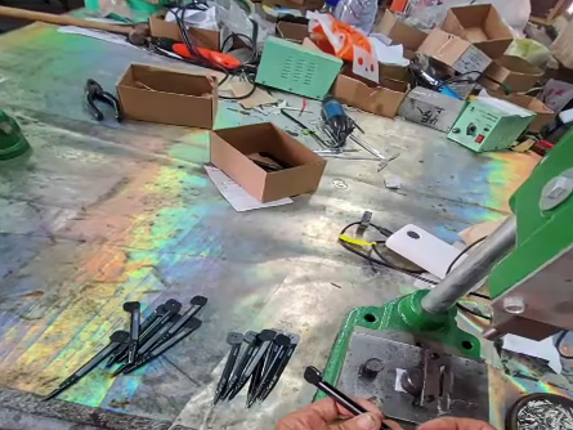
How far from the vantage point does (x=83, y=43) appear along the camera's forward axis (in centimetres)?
98.1

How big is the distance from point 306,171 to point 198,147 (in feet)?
0.673

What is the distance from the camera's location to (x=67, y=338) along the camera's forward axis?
1.304 ft

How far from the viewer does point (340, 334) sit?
43.8cm

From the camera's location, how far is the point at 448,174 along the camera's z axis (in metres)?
0.807

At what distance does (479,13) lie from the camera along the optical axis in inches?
45.06

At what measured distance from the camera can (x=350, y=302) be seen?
0.486m

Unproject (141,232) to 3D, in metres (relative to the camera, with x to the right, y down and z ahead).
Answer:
(-0.185, 0.034, 0.545)

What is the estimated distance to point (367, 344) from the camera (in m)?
0.383

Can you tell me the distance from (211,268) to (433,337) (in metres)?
0.286

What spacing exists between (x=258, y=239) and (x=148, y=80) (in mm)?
459

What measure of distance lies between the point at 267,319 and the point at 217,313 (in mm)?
57

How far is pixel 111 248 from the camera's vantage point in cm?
51.4

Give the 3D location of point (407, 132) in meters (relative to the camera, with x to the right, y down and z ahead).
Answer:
(0.265, -0.230, 0.922)

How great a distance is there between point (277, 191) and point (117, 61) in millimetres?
579

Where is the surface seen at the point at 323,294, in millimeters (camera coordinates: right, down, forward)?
(47, 133, 493)

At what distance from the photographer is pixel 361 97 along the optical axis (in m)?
0.931
